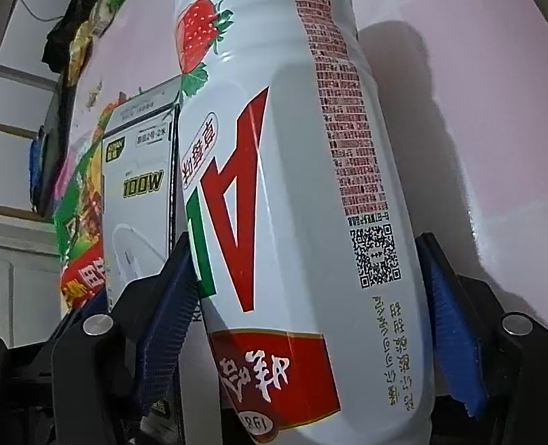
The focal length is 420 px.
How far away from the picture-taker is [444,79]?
0.451 feet

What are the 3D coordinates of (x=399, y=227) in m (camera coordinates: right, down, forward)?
(0.030, 0.002, 0.098)

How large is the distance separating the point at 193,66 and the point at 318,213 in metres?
0.057

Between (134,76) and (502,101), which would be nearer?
(502,101)

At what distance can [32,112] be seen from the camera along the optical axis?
163.0 cm

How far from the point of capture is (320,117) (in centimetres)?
9.8

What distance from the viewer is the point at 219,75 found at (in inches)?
4.06

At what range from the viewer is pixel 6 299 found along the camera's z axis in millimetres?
1607

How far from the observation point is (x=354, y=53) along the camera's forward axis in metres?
0.109

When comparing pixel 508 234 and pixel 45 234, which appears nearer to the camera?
pixel 508 234

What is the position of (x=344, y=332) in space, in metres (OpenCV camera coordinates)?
(0.015, 0.025, 0.090)

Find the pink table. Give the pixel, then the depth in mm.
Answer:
[504,115], 126 mm

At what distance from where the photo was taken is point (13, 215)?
46.21 inches

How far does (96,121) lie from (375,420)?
1.660ft

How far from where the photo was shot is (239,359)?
0.098 meters

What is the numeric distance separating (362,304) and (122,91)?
418 millimetres

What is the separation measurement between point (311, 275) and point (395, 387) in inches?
1.35

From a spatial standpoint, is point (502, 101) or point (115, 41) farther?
point (115, 41)

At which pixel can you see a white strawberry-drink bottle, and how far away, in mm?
(293, 170), 94 mm
